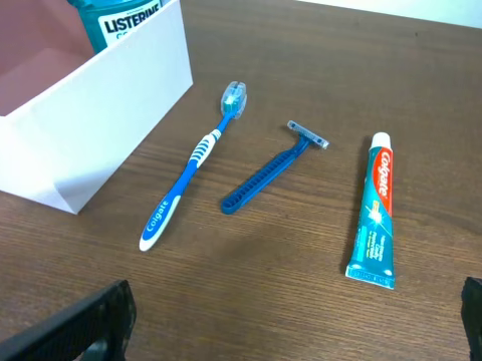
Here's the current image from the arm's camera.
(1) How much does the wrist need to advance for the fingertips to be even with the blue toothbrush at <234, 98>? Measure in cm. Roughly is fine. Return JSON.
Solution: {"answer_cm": 26}
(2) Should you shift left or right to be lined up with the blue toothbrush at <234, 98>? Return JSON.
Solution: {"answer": "left"}
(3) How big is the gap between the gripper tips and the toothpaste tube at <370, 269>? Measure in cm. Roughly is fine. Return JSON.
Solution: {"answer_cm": 15}
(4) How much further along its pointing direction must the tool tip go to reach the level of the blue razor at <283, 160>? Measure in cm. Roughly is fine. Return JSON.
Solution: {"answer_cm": 20}
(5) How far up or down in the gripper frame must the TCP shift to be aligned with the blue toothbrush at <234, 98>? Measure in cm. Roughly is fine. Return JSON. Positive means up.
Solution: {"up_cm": 1}
